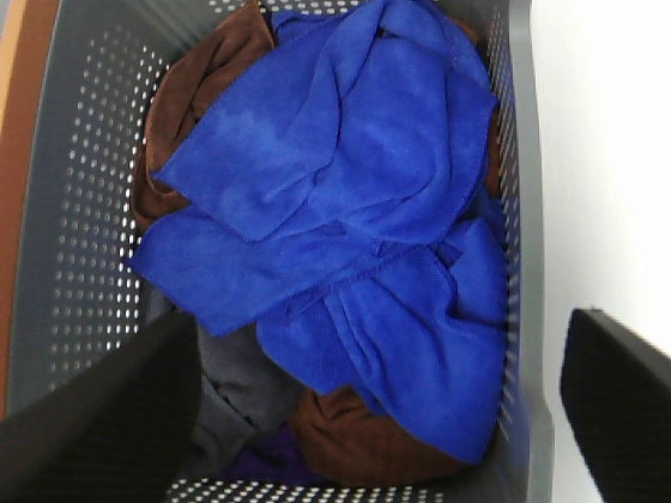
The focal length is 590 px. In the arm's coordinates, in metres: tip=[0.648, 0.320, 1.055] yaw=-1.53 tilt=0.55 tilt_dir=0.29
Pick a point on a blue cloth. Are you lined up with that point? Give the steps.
Blue cloth: at (346, 212)
Spot straight below the gripper: (434, 317)
Gap right in the image ≈ -0.057 m
Gap up in the image ≈ 0.067 m
Image right, in the arm's axes = (cos(yaw), sin(yaw)) = (cos(-1.53), sin(-1.53)) = (0.041, -0.999)
Image up, in the arm's axes = (-sin(yaw), cos(yaw)) = (0.999, 0.041)
Move = gap right * image right + gap up * image up = -0.057 * (0.041, -0.999) + 0.067 * (0.999, 0.041) = (0.065, 0.060) m
New position = tip + move = (0.648, 0.320) + (0.065, 0.060) = (0.713, 0.380) m
Distance to move = sqrt(0.065^2 + 0.060^2) = 0.088 m
Lined up (within 0.02 m)? 0.088 >= 0.02, so no
